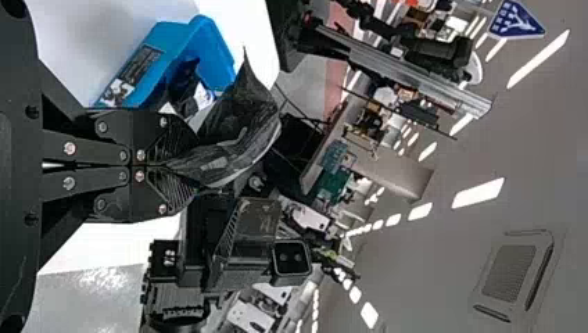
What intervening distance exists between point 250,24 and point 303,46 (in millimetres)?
1409

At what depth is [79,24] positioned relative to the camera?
30.9cm

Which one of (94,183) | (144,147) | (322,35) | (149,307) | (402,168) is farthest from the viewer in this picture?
(402,168)

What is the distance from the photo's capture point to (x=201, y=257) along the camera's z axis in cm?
25.5

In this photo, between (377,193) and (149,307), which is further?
(377,193)

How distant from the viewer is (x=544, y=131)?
136.11 inches

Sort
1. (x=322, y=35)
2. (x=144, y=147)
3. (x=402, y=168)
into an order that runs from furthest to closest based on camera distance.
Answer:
(x=402, y=168), (x=322, y=35), (x=144, y=147)

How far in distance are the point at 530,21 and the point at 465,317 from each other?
3.016 m

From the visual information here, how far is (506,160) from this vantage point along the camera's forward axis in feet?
13.002

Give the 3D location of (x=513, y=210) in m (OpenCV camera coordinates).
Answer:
(2.368, 0.485, 3.209)

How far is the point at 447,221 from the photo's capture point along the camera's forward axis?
473.7 centimetres

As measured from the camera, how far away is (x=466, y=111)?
68.83 inches

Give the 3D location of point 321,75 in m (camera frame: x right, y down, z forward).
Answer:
(0.374, -1.258, 4.201)

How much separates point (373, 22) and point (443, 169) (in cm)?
555.4

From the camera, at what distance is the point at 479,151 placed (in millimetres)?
5030

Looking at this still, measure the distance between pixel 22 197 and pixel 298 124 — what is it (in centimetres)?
301.9

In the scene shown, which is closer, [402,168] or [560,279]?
[560,279]

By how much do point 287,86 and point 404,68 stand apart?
1673 mm

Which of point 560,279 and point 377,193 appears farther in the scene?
point 377,193

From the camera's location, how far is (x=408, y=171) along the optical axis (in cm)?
725.1

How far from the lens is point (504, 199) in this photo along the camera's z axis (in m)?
3.506

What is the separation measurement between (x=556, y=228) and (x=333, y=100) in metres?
4.006

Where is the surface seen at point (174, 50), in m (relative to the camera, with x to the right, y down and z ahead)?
(-0.142, -0.135, 0.352)
